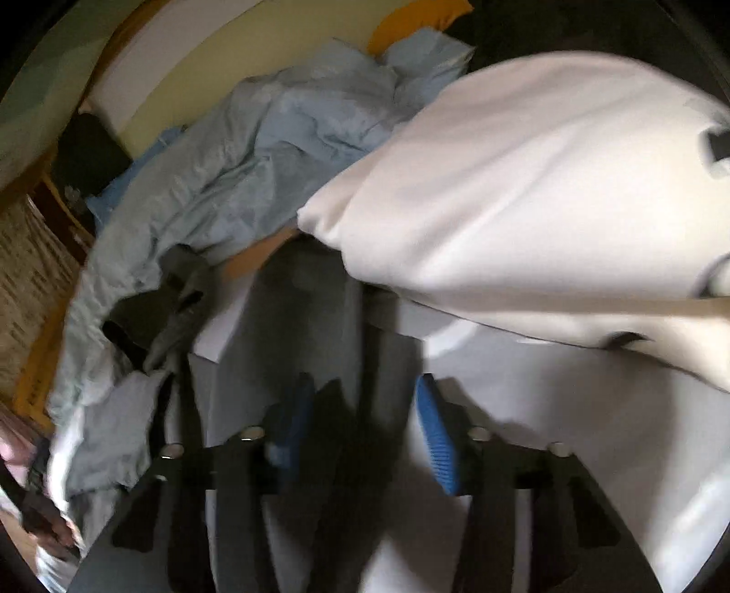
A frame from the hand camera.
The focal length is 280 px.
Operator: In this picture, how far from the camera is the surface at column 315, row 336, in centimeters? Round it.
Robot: About 15 cm
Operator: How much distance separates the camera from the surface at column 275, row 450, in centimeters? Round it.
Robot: About 7 cm
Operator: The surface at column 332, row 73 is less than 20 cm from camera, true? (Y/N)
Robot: N
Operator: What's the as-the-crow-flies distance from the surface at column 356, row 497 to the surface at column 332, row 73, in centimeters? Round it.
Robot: About 66 cm
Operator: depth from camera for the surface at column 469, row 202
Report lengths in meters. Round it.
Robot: About 0.09 m
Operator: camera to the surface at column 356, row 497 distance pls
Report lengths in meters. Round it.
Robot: About 0.11 m
